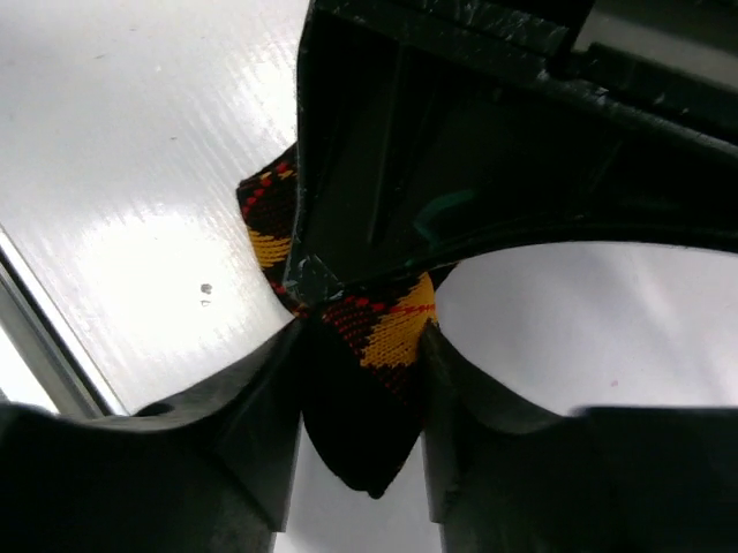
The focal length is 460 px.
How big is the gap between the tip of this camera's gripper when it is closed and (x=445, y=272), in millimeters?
41

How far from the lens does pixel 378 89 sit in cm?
9.9

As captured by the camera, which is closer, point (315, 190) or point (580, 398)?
point (315, 190)

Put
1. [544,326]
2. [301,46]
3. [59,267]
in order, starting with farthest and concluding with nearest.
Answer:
[544,326]
[59,267]
[301,46]

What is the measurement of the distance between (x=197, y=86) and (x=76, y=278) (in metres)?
0.08

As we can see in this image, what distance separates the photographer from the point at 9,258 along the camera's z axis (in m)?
0.15

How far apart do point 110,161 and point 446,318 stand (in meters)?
0.13

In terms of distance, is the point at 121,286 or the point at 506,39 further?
the point at 121,286

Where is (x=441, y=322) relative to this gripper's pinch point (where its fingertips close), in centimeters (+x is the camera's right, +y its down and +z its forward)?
(2.9, 0.0, 2.2)

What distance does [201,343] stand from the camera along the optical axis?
0.16 metres

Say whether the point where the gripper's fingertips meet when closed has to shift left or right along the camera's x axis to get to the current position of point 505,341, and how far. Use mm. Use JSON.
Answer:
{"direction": "right", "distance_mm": 54}

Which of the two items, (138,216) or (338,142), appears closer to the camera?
(338,142)

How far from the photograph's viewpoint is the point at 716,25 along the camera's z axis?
0.06 metres

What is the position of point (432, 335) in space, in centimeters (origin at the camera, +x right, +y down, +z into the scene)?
(1.5, 1.7, 12.3)

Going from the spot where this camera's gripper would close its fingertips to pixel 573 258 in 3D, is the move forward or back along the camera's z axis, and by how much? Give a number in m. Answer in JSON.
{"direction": "forward", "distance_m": 0.031}

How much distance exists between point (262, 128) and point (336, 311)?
8.2 centimetres

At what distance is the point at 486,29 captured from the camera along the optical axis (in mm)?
72

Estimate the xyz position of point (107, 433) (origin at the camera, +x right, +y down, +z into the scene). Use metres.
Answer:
(-0.025, 0.015, 0.042)

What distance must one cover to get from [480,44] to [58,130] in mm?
153

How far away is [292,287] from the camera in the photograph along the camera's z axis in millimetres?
137

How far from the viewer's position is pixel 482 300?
0.17 metres

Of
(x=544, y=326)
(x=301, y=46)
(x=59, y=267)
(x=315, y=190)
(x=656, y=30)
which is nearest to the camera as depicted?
(x=656, y=30)

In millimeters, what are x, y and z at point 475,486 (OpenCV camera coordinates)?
(12, 25, 54)

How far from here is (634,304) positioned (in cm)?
18.3

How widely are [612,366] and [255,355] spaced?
0.14 m

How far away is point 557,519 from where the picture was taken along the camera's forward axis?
1.47 inches
